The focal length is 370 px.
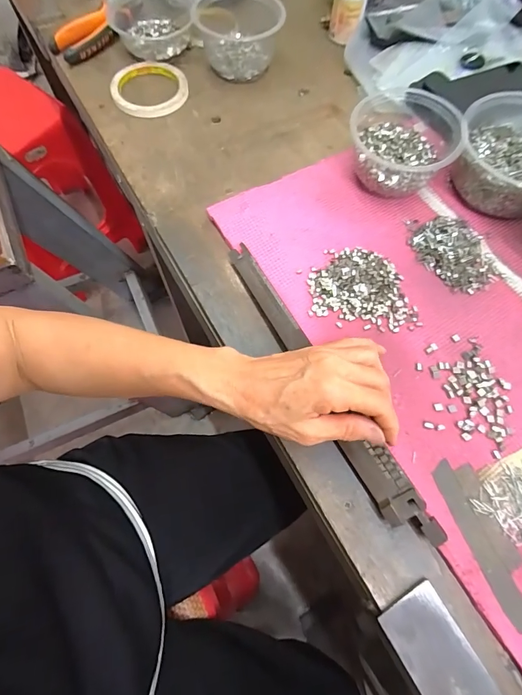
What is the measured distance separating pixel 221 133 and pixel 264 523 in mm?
513

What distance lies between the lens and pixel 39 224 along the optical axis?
28.83 inches

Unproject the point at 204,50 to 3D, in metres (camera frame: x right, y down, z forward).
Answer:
(-0.080, -0.419, 0.528)

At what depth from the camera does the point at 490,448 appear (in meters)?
0.32

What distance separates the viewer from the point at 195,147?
1.530ft

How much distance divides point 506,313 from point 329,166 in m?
0.25

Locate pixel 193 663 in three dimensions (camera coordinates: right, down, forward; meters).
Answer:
(-0.081, 0.381, 0.451)

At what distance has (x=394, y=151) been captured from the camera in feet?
1.34

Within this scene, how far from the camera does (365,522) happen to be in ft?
1.01

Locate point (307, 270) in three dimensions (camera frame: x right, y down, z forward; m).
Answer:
(0.047, -0.080, 0.385)

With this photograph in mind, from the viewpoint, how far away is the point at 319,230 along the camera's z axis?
406mm

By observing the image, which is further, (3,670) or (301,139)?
(301,139)

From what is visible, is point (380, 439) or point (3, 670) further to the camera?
point (380, 439)

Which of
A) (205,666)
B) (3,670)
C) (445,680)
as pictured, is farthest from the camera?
(205,666)

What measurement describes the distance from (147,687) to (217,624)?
0.15 meters

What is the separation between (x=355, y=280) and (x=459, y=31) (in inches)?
17.18

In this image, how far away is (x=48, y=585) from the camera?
271 millimetres

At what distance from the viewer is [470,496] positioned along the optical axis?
30.9 cm

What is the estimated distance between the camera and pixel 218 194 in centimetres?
43.4

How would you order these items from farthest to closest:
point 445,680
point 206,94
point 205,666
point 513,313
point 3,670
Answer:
point 206,94
point 205,666
point 513,313
point 445,680
point 3,670

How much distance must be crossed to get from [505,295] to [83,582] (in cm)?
47.4

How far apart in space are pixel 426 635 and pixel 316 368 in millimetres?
212

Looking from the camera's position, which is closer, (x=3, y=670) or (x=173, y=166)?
(x=3, y=670)
